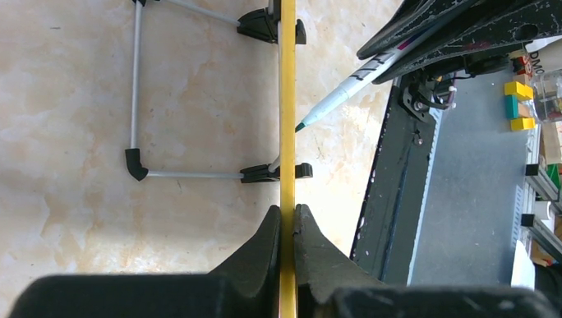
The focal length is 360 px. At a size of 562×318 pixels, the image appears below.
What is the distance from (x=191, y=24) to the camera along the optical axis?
32.3cm

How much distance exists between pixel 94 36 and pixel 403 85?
406 mm

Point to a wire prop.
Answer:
[136,78]

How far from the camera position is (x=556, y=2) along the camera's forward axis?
14.3 centimetres

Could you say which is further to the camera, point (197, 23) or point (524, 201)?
point (524, 201)

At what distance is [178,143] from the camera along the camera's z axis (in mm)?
306

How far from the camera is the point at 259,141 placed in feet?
1.174

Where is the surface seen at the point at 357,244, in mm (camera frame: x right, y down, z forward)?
(94, 106, 435)

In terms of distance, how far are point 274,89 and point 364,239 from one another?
0.219 m

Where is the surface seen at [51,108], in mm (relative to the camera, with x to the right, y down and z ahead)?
(-160, -35, 250)

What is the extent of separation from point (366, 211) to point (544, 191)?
0.704m

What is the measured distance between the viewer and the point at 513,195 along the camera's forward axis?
2.539ft

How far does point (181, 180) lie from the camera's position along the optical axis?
0.304m

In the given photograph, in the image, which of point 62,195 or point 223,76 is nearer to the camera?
point 62,195

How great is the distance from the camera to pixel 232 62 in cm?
34.6

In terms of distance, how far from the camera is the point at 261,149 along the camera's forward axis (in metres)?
0.359

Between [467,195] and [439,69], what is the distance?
24.5cm

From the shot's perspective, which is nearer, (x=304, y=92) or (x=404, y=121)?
(x=304, y=92)
